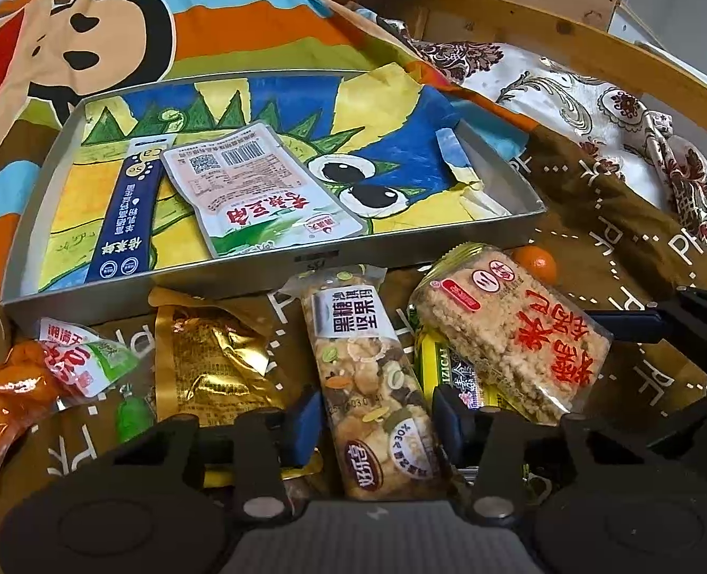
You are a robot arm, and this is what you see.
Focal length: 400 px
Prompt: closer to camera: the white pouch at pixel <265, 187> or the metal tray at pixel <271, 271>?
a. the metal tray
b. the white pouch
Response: a. the metal tray

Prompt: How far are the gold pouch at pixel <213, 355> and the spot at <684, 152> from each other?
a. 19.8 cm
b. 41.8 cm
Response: b. 41.8 cm

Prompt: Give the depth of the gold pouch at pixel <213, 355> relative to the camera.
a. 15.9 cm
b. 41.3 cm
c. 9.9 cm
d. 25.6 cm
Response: a. 15.9 cm

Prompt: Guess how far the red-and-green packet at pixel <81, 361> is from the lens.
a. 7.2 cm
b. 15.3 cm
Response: b. 15.3 cm

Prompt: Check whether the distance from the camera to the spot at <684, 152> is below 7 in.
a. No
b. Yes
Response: a. No

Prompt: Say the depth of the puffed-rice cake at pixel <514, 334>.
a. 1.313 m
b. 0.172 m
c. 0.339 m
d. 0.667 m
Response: b. 0.172 m

